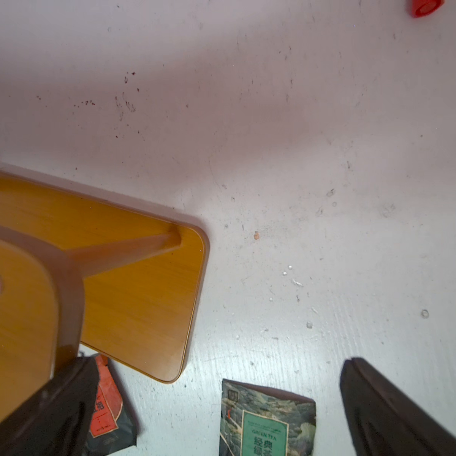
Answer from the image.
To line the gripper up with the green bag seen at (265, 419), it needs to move 3.4 cm right.
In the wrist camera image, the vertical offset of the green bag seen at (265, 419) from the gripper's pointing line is 14.3 cm down.
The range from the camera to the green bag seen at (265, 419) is 21.5 cm.
